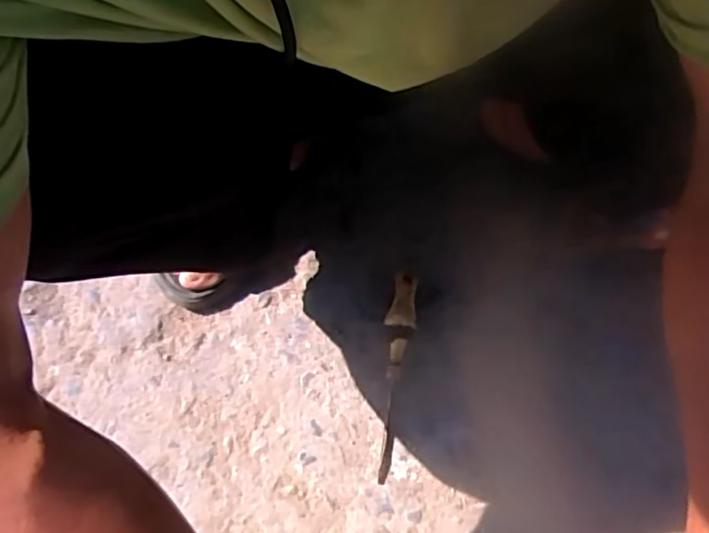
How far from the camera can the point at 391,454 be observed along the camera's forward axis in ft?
1.944

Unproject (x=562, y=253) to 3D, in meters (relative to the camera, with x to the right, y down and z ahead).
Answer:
(0.242, -0.016, 0.691)

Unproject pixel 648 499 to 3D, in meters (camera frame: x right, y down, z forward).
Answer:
(0.294, 0.232, 0.593)

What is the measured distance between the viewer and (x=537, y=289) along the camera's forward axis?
68.1 cm

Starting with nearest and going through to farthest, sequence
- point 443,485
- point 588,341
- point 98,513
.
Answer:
point 98,513 < point 443,485 < point 588,341

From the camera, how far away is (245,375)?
0.619m

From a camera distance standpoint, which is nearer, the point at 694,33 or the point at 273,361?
the point at 694,33

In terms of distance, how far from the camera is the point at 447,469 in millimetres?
594

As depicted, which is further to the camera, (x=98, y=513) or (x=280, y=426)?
(x=280, y=426)

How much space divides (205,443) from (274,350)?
116 millimetres

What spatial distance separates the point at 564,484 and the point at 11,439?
0.530 metres

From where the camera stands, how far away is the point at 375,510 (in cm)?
57.5

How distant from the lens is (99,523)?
24.1cm

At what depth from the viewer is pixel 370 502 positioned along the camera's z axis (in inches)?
22.72

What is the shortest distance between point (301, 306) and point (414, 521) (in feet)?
0.801

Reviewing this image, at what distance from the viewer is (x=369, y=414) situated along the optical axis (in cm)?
60.6

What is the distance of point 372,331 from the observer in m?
0.654

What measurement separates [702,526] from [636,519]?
1.318ft

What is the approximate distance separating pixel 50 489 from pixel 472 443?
45.9 centimetres

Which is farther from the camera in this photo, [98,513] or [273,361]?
[273,361]

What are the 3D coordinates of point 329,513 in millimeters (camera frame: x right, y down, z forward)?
(-24, 239, 574)

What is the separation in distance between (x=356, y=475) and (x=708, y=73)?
1.482 ft

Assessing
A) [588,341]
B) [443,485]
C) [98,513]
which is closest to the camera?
[98,513]
